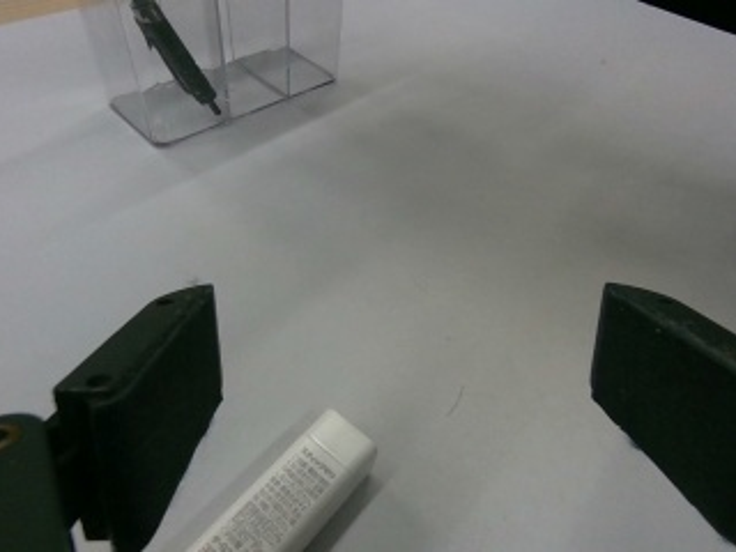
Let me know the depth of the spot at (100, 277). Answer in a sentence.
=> Looking through the camera, the spot at (100, 277) is about 20 cm away.
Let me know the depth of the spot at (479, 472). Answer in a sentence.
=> Looking through the camera, the spot at (479, 472) is about 16 cm away.
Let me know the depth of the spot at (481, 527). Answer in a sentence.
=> Looking through the camera, the spot at (481, 527) is about 15 cm away.
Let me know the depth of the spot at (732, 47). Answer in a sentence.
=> Looking through the camera, the spot at (732, 47) is about 43 cm away.
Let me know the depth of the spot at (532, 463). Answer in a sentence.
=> Looking through the camera, the spot at (532, 463) is about 17 cm away.
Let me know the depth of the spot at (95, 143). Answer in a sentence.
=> Looking through the camera, the spot at (95, 143) is about 26 cm away.
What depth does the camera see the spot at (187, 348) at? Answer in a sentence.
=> By my estimate, the spot at (187, 348) is 8 cm from the camera.
